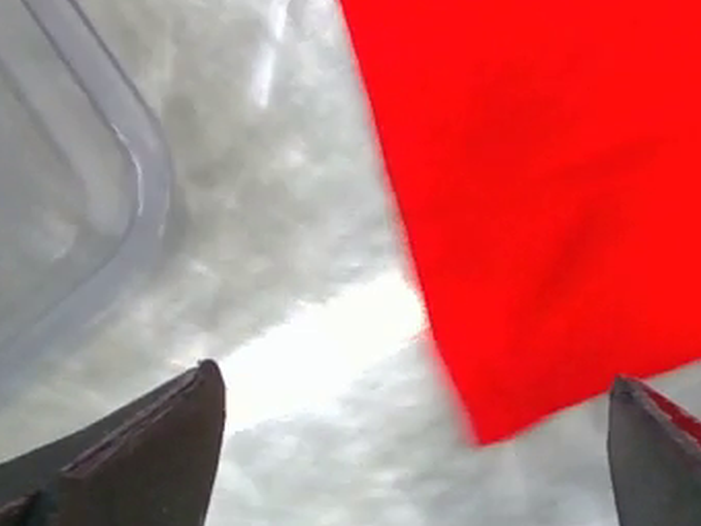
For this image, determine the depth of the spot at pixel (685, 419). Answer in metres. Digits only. 0.113
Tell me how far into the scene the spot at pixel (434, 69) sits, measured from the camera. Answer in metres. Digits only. 0.319
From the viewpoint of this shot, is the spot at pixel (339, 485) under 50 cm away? yes
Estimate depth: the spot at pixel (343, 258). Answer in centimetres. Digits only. 32.4
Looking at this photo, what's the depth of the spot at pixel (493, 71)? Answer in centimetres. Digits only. 31.4
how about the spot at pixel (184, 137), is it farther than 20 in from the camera no
